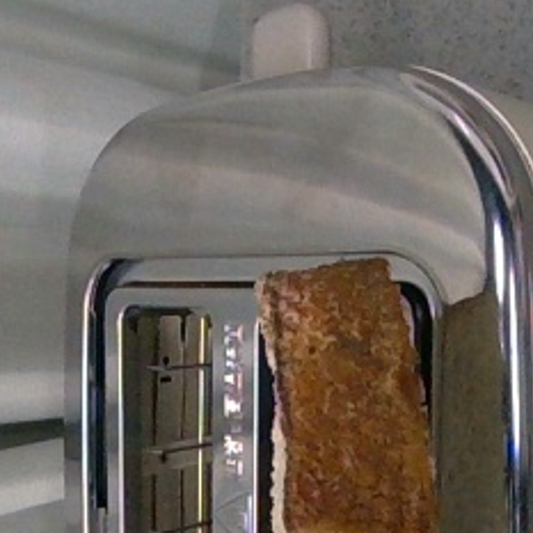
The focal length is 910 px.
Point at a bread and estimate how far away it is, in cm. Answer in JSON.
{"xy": [355, 502], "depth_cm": 8.2}
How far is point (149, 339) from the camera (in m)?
0.259
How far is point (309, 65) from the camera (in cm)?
25.4
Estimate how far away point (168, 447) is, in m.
0.266
